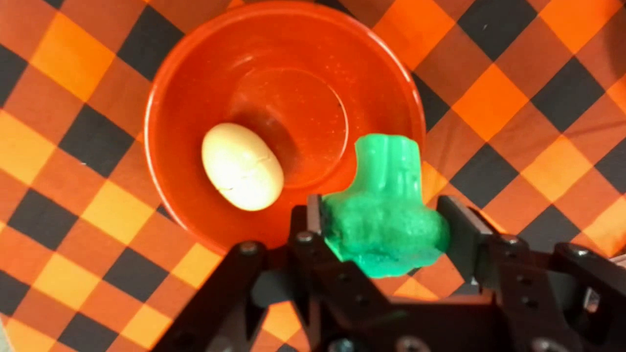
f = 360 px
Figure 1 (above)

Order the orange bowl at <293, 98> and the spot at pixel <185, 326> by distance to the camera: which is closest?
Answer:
The spot at pixel <185, 326>.
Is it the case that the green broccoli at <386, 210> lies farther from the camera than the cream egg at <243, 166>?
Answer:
No.
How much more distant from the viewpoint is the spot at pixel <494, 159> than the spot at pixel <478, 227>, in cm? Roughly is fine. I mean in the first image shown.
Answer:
14 cm.
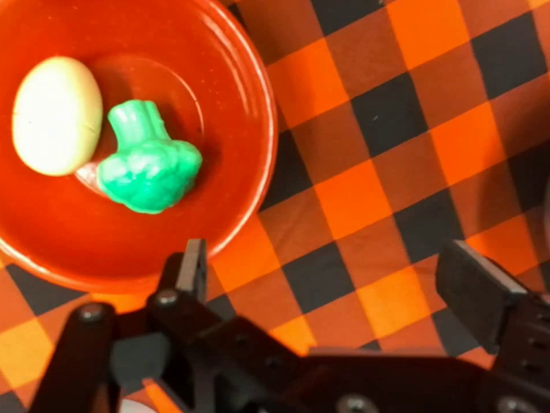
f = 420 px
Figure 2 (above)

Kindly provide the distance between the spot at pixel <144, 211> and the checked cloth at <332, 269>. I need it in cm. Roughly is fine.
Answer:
13 cm.
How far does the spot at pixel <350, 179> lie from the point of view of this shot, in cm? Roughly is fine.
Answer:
28 cm.
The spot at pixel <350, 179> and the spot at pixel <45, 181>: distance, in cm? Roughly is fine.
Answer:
19 cm.
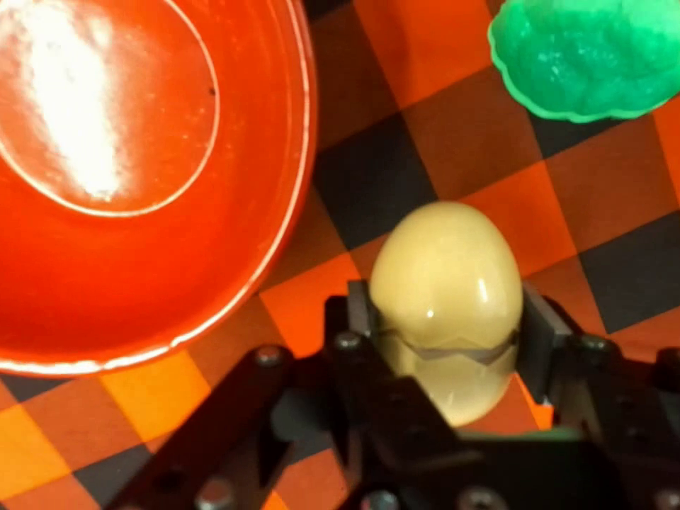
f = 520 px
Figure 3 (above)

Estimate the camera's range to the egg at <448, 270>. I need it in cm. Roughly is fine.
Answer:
14 cm.
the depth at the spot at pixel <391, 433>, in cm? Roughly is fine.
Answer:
9 cm.
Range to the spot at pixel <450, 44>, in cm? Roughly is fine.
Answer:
18 cm.
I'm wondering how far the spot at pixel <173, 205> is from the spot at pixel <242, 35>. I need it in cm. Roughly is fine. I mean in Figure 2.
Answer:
11 cm.
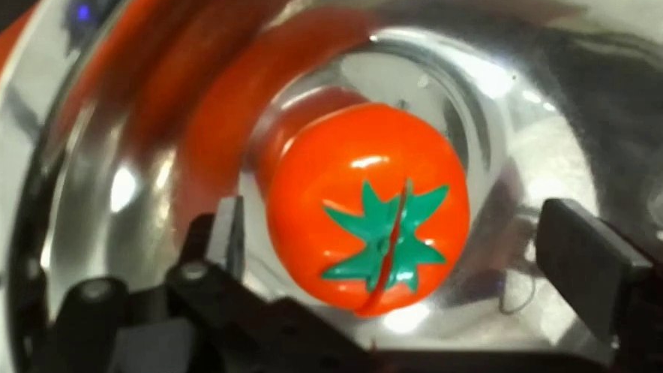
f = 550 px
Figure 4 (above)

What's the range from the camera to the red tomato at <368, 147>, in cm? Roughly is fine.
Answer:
14 cm.
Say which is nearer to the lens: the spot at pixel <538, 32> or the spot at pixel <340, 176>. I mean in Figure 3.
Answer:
The spot at pixel <538, 32>.
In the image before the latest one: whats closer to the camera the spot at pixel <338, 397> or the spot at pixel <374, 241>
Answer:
The spot at pixel <338, 397>.
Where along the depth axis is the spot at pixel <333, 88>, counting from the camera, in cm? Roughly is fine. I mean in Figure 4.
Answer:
17 cm.
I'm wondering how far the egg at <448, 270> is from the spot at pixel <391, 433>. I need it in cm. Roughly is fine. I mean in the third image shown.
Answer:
6 cm.
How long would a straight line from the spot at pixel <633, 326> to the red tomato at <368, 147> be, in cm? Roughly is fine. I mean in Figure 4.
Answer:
7 cm.
